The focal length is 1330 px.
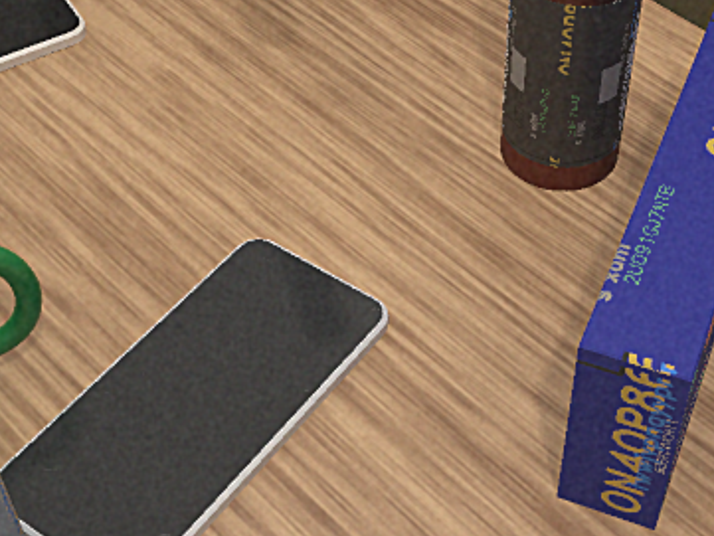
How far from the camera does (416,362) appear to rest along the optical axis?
0.533 meters

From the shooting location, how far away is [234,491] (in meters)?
0.491

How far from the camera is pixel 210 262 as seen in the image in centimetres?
57.2

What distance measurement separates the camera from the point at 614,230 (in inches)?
22.68

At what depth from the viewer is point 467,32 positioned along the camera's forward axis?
26.30 inches

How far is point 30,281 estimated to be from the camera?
1.622ft

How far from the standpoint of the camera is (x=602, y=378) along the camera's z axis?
42.8 cm

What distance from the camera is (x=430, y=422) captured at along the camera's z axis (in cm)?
51.4

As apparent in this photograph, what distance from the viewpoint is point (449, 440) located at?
50.8 centimetres
